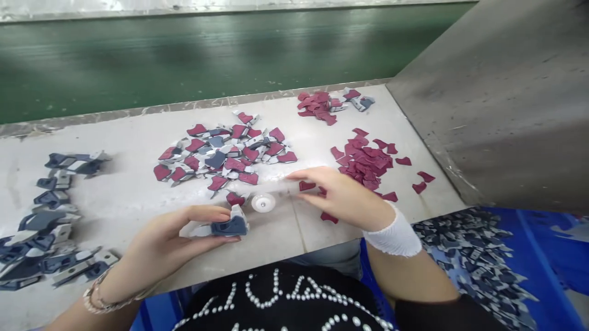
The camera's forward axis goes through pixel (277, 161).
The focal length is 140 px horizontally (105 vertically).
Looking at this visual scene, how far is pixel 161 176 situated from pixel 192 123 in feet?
0.487

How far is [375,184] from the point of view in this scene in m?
0.280

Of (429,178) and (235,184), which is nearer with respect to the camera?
(235,184)

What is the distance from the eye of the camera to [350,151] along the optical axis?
30.6cm

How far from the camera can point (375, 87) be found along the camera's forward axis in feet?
1.194

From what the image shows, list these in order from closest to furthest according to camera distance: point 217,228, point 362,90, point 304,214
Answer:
point 217,228
point 304,214
point 362,90

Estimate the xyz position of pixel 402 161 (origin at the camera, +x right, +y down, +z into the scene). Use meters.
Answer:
(0.266, -0.001, 0.308)

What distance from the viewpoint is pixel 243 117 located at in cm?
29.4

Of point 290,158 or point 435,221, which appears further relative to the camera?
point 435,221

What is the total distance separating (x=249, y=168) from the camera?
0.834ft

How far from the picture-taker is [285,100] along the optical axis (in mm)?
331

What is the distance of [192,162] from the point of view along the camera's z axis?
0.267 meters

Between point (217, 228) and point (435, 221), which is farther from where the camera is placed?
point (435, 221)

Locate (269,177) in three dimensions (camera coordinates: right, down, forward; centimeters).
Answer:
(-1.8, 4.1, 28.0)

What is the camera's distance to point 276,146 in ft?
0.926

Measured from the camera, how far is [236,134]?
10.85 inches

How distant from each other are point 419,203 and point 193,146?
47.0cm

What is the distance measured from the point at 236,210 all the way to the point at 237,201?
8.1cm

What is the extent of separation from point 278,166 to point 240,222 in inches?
5.93

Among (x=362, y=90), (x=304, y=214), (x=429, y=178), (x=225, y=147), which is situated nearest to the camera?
(x=225, y=147)

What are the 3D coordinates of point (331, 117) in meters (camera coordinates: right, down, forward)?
(0.120, -0.132, 0.326)

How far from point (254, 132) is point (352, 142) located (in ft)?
0.680

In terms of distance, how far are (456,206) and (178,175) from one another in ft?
1.789
